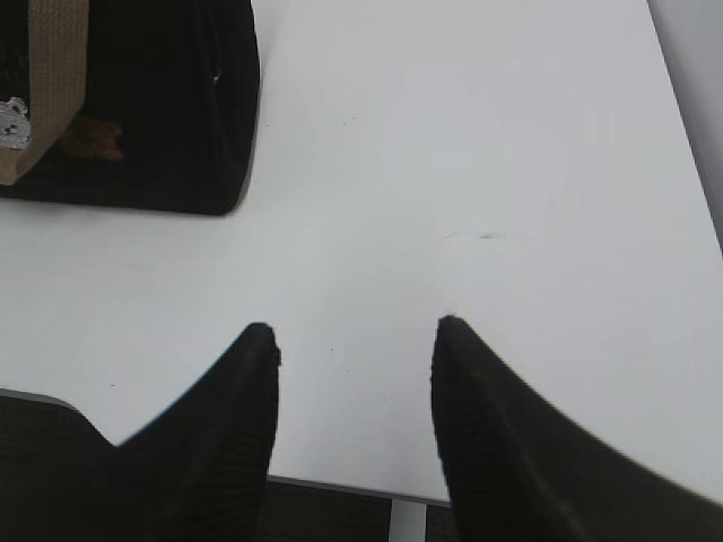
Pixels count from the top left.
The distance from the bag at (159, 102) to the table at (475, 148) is 0.237 m.
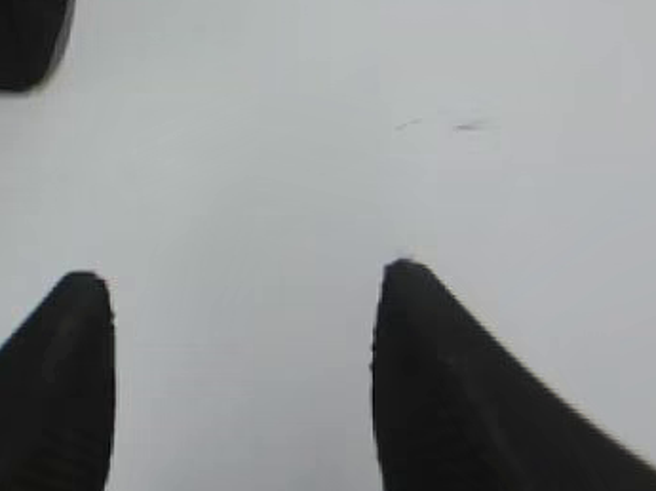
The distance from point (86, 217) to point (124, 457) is 0.090 m.
